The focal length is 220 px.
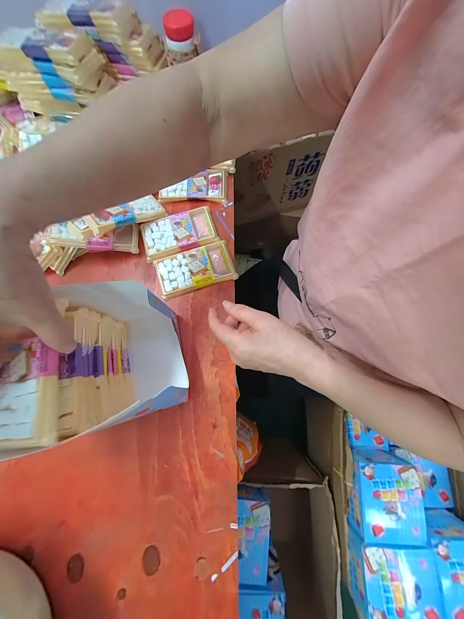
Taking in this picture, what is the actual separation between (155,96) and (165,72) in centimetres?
3.0

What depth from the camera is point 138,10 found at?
14.72 inches

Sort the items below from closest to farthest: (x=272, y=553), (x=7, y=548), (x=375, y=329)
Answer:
(x=375, y=329)
(x=7, y=548)
(x=272, y=553)

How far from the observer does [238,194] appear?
733 mm

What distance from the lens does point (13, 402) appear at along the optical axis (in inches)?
8.17

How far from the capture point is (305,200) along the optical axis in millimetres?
846

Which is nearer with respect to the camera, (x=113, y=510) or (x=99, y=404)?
(x=99, y=404)

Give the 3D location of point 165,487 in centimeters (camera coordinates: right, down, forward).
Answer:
(-9.6, 25.4, 31.7)

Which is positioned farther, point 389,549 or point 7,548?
point 389,549

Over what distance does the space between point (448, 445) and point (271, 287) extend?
0.44m

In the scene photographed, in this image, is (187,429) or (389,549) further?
(389,549)

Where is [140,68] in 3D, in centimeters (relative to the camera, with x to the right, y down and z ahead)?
(-16.0, -42.3, 38.8)

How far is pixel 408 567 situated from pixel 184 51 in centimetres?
112.2

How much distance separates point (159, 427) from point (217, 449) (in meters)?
0.09

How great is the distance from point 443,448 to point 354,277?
206 mm

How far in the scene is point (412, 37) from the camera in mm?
132

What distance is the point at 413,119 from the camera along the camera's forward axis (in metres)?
0.16

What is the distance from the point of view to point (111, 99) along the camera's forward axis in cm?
15.8

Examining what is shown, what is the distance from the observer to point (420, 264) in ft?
0.61

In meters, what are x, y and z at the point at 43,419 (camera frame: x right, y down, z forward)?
(-0.168, 0.098, 0.197)

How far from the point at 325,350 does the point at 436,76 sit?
0.33m

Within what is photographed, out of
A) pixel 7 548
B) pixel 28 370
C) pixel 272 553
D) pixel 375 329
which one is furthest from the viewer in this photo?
pixel 272 553

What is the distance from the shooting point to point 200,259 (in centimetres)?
39.3
